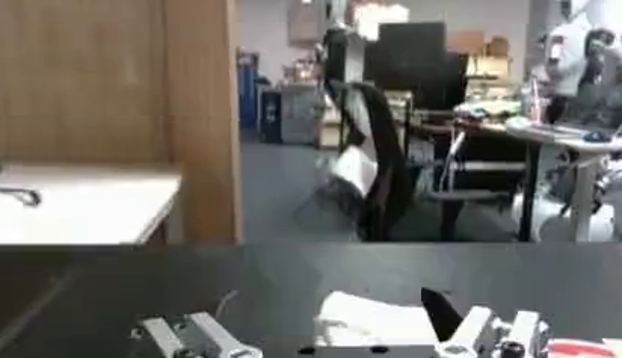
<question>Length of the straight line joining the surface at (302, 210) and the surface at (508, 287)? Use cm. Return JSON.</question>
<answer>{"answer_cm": 316.2}</answer>
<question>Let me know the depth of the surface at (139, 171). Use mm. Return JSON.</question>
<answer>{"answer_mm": 1203}</answer>
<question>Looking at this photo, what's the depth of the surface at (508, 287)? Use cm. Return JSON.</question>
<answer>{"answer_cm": 56.5}</answer>
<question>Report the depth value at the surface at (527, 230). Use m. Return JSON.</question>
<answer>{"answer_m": 2.710}</answer>
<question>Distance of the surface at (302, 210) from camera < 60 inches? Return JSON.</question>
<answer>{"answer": false}</answer>
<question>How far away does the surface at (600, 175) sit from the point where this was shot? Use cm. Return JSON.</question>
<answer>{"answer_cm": 204.3}</answer>
